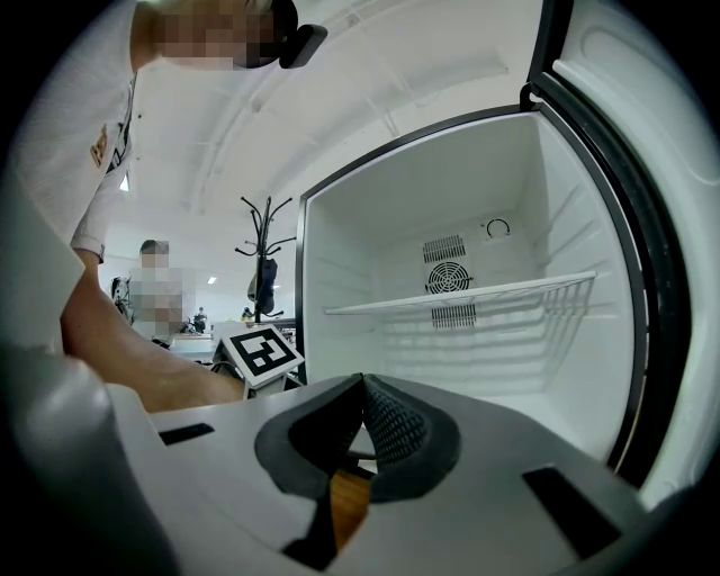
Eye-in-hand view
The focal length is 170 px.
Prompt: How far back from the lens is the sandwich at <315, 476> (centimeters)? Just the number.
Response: not found

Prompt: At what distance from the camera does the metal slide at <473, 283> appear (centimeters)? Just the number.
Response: not in frame

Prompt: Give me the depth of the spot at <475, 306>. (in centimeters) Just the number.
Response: 32.5

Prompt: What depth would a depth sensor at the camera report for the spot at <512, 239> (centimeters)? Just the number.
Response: 29.1

